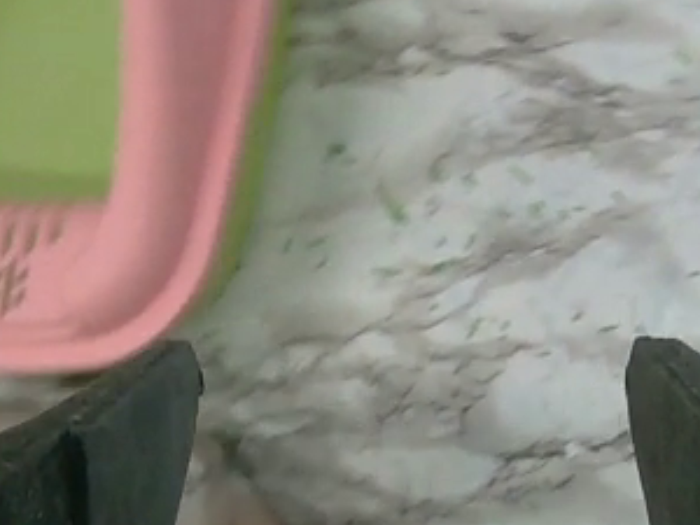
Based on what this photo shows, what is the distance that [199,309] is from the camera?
47.8 cm

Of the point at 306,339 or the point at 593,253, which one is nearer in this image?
the point at 593,253

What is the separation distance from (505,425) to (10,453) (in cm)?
34.1

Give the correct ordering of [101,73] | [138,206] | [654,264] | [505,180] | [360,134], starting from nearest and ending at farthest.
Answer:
[138,206] → [654,264] → [505,180] → [360,134] → [101,73]

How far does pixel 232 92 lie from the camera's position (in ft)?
1.29

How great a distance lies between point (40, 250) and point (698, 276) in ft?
0.95

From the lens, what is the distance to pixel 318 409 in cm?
45.3

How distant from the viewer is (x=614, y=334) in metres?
0.41

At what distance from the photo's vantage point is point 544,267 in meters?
0.42

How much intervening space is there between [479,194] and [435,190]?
22 mm

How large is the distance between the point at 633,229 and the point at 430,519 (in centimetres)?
16.4

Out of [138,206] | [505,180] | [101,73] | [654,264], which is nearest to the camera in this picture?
[138,206]

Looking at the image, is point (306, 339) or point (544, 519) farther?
point (306, 339)

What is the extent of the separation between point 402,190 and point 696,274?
0.15m

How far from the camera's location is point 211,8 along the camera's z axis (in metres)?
0.38

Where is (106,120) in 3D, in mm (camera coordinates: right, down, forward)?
(-131, -77, 513)

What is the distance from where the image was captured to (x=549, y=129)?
434mm

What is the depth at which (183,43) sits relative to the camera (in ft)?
1.24

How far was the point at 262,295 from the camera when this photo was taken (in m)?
0.47

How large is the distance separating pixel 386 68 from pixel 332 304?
0.12 m

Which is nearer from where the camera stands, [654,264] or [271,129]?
[654,264]

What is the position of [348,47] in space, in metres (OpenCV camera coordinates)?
(0.000, -0.111, 0.476)

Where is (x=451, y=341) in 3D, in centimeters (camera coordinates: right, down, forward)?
(4.9, 3.7, 43.5)
